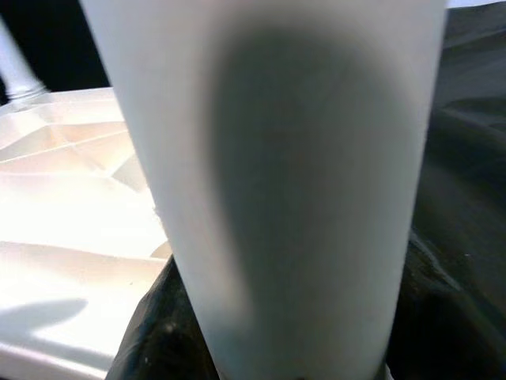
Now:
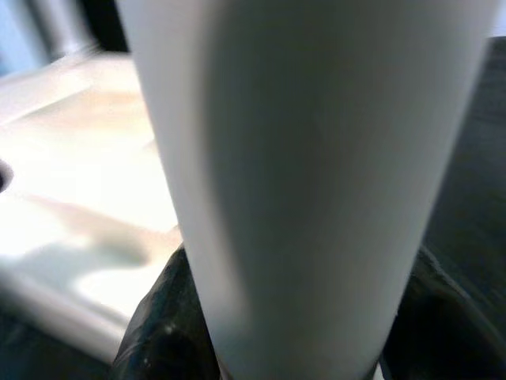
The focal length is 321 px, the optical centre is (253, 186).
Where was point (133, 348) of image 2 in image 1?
on the gripper
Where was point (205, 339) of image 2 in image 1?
on the gripper
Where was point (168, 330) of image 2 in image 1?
on the gripper
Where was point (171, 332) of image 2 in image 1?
on the gripper
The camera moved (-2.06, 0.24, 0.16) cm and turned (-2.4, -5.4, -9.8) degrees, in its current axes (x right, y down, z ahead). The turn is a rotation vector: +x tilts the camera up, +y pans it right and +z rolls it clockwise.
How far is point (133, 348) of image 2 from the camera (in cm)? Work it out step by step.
Match in image 1: it moves with the camera, so can't triangulate
Estimated depth ≈ 5.5 cm
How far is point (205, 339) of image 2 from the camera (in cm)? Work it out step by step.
Match in image 1: it moves with the camera, so can't triangulate
Estimated depth ≈ 6.0 cm
